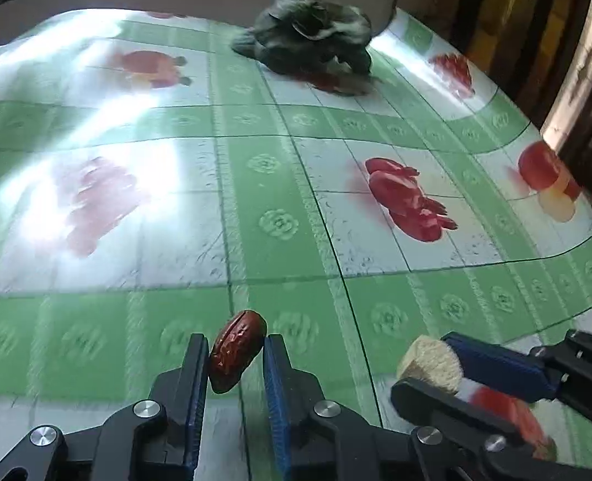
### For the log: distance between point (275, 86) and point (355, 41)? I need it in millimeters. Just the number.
129

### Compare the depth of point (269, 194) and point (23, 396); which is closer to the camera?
point (23, 396)

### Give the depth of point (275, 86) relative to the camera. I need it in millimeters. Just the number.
326

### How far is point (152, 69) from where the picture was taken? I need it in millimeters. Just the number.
301

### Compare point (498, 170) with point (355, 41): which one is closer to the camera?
point (498, 170)

